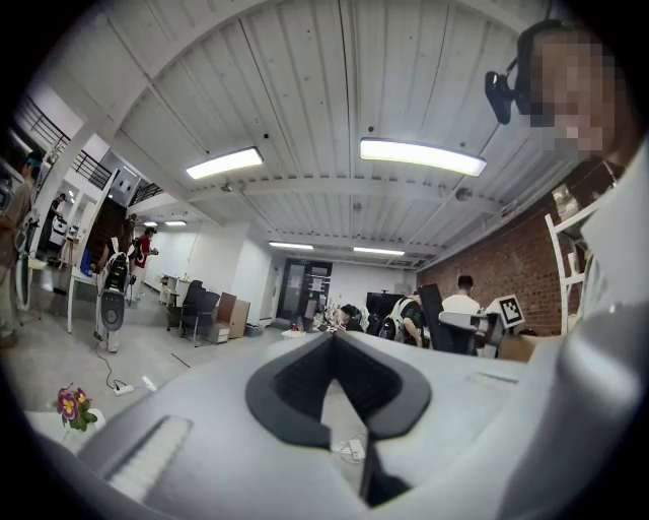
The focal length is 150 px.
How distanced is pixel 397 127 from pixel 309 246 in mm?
2957

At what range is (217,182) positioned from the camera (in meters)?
2.25

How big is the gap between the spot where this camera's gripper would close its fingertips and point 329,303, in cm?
449.3

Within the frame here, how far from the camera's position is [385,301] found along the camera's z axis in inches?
174.45

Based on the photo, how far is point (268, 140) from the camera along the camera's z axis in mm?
1503

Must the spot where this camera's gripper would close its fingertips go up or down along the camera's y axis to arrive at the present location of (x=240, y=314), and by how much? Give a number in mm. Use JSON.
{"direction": "down", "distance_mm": 1282}

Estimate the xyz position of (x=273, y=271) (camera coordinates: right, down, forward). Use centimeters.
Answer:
(-178.2, 45.6, 485.4)

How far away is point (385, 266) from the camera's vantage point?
4355 mm

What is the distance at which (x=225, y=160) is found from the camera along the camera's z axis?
132.6cm

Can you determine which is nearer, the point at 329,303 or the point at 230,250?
the point at 230,250

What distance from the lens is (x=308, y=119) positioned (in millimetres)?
1236

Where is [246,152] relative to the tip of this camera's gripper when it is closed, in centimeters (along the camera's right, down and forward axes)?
(-81.0, -110.2, 113.2)

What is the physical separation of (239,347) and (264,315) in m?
2.02

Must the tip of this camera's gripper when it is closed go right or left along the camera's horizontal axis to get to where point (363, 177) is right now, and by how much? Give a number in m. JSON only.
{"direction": "right", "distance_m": 0.490}

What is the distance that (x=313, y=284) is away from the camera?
4.58 m

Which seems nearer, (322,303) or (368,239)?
(322,303)

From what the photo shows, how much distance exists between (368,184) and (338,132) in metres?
0.80

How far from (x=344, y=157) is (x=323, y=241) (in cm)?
247.2

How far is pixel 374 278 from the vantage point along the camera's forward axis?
14.674 ft

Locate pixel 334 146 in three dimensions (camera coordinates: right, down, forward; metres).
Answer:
(0.078, -1.289, 1.541)

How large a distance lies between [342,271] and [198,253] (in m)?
4.19

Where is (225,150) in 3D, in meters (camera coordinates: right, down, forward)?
(-1.400, -1.476, 1.614)

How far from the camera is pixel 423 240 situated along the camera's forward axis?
11.109 feet

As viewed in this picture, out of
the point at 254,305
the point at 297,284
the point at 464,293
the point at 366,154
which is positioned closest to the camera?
the point at 366,154

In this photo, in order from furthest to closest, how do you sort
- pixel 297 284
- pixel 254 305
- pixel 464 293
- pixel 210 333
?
pixel 297 284
pixel 254 305
pixel 210 333
pixel 464 293

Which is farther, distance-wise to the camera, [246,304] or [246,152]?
[246,304]

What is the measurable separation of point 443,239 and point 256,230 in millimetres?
4772
